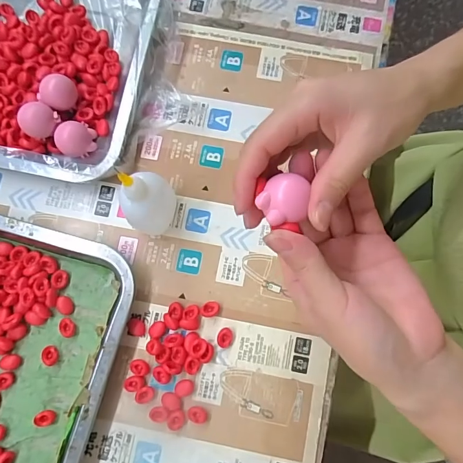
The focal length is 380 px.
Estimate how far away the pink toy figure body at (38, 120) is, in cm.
32.0
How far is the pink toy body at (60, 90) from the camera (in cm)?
32.6
